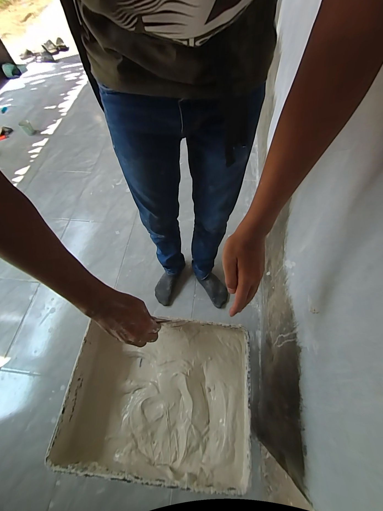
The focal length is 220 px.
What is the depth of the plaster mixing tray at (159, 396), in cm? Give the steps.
Opposite edges: (48, 447), (250, 446)
Physical size ≈ 41.3 cm
Apparent size = √((250 - 48)² + (447 - 446)²) = 202 px
Depth = focal length · physical size / apparent size = 220 · 41.3 / 202 = 45.0 cm
